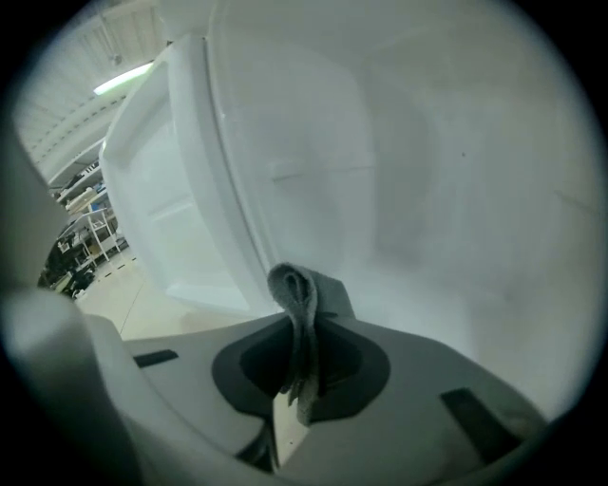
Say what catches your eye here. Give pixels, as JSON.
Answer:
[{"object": "white inner wall", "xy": [427, 209]}, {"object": "folded grey cloth", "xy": [296, 294]}]

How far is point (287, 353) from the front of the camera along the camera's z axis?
8.1 centimetres

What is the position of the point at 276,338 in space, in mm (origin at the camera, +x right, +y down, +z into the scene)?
(-16, 57, 73)

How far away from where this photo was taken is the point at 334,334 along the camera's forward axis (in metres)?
0.074

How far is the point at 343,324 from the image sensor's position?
3.07 inches

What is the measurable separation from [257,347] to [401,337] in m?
0.073

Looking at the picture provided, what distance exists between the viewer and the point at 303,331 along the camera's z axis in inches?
3.48

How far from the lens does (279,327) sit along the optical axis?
0.254 feet

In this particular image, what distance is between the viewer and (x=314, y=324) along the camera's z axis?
0.088 metres

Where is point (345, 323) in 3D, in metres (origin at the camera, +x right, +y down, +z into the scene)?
(0.025, 0.050, 0.079)

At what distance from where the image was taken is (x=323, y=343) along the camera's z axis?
8.2 centimetres

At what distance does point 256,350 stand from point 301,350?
41 mm

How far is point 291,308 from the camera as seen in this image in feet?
0.309
